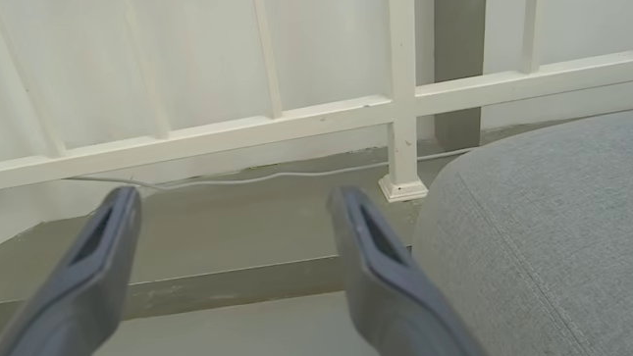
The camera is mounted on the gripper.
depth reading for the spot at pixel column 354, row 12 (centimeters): 96
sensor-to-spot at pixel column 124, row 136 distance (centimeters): 99
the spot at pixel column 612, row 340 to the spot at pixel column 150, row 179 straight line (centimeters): 87
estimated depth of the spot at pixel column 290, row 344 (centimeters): 70
